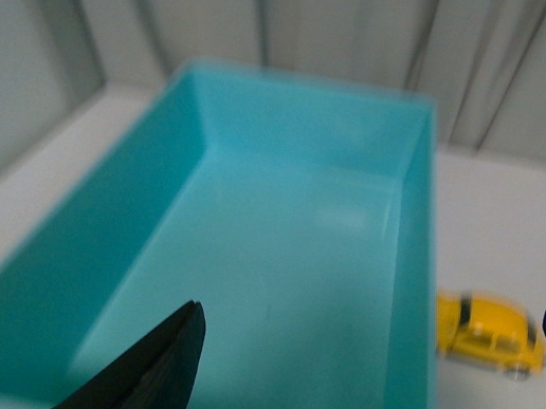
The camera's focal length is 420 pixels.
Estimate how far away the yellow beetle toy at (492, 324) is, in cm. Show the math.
Actual size: about 4.9 cm
Endpoints: (483, 364), (499, 299)
Apparent size = sqrt((499 - 483)^2 + (364 - 299)^2) = 67 px
Depth = focal length * actual size / apparent size = 420 * 4.9 / 67 = 30.7 cm
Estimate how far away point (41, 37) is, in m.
0.425
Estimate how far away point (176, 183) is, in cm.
40.1
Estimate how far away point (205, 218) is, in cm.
39.9
